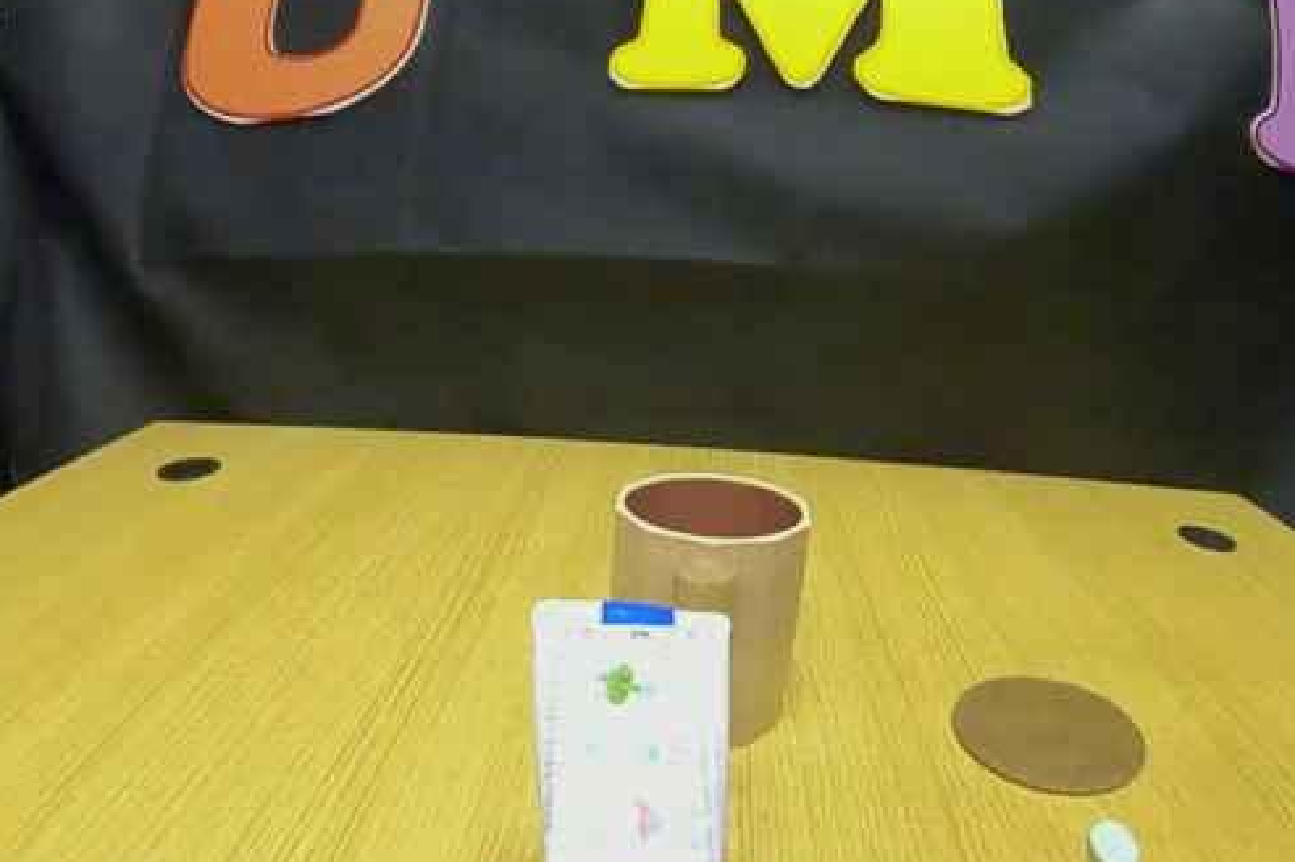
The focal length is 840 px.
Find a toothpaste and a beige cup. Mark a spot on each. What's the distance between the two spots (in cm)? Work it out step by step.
Toothpaste: at (631, 660), depth ≈ 14.3 cm
Beige cup: at (689, 555), depth ≈ 28.1 cm
Gap in the image plane ≈ 2.8 cm
Depth gap = 28.1 - 14.3 = 13.8 cm
Distance = sqrt(gap in the image plane^2 + depth gap^2) = sqrt(2.8^2 + 13.8^2) = 14.1 cm
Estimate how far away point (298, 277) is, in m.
0.636
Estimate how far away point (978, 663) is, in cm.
36.6
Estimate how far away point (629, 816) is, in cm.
13.1
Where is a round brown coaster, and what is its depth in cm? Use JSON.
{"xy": [1038, 726], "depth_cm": 31.6}
